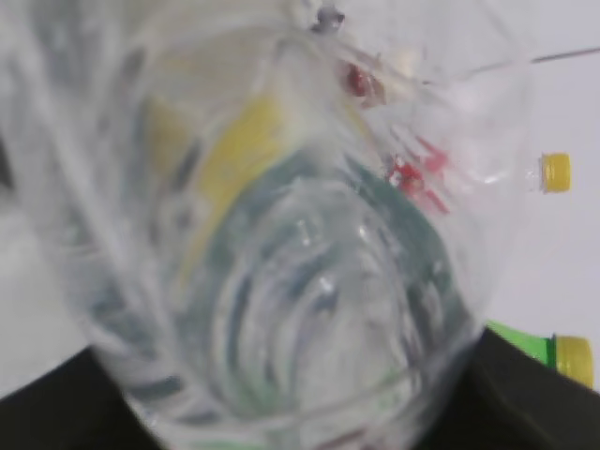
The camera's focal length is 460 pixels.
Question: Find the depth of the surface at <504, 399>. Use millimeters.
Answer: That's 65 mm.

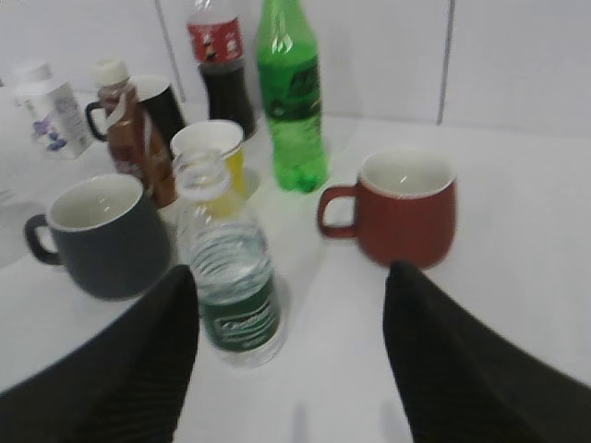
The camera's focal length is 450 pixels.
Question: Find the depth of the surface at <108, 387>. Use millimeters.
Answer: That's 69 mm.

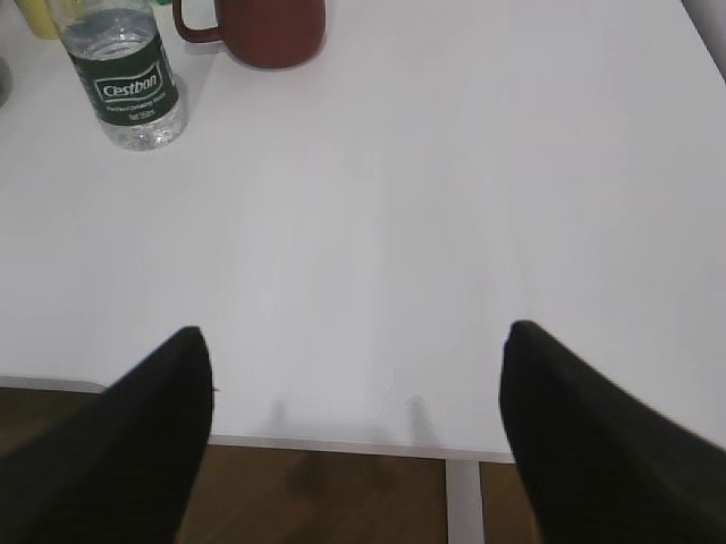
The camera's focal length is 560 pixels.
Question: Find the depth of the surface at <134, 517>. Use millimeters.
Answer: That's 83 mm.

